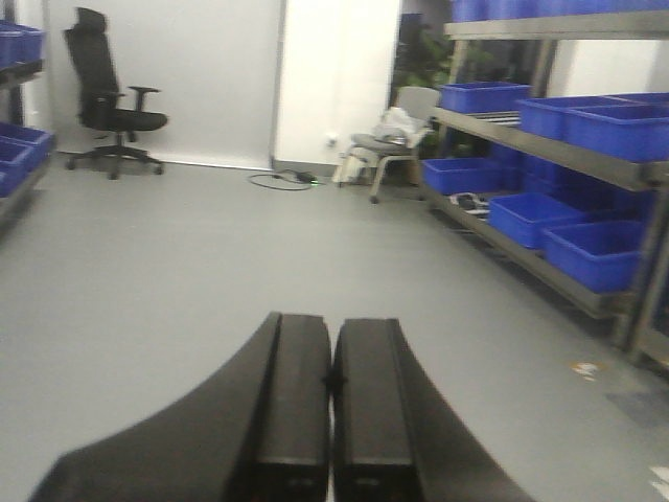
Report the point-to-point distance between the point at column 323, row 249 and the point at column 558, row 242. In m, please. Number only. 1.18
What depth would a depth sensor at the camera report for the point at column 144, row 265? In m, please. Number only. 2.42
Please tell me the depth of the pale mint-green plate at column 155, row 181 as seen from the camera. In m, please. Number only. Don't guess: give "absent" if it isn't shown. absent
metal shelf rack visible? Yes.
